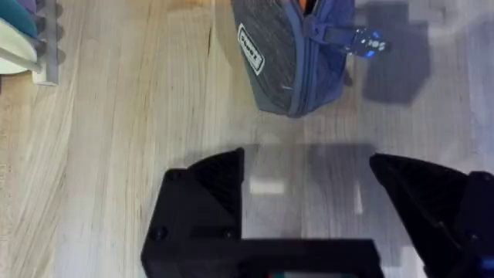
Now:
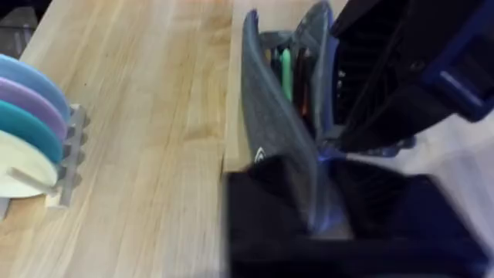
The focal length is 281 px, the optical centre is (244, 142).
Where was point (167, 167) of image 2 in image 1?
[152, 42]
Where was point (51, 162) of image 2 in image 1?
[25, 36]
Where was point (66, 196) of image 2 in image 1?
[52, 73]
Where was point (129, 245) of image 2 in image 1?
[122, 120]
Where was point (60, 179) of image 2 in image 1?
[41, 55]
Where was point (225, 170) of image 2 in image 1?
[212, 46]
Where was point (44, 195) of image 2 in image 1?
[30, 72]
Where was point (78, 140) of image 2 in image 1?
[52, 12]
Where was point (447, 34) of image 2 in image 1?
moved
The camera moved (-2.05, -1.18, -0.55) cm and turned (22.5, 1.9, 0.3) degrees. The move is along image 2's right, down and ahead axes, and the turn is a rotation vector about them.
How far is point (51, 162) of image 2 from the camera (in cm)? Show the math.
In image 1: (25, 36)
Lens distortion: small
Without the rotation = (25, 36) rotated by (-22.5, -1.9, -0.3) degrees = (24, 151)
Shift in x = 24 - 51 = -27 px
Pixels from centre = 24 - 244 = -220 px
Depth = (focal length * move right - pixels from centre * move ahead) / shift = (281 * (-2.05) - (-220) * (-0.55)) / (-27) = (-576.05 - 121) / (-27) = -697.05 / (-27) = 25.8 cm
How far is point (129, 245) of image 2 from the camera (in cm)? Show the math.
In image 1: (122, 120)
Lens distortion: small
Without the rotation = (122, 120) rotated by (-22.5, -1.9, -0.3) degrees = (104, 235)
Shift in x = 104 - 129 = -25 px
Pixels from centre = 104 - 244 = -140 px
Depth = (focal length * move right - pixels from centre * move ahead) / shift = (281 * (-2.05) - (-140) * (-0.55)) / (-25) = (-576.05 - 77) / (-25) = -653.05 / (-25) = 26.1 cm
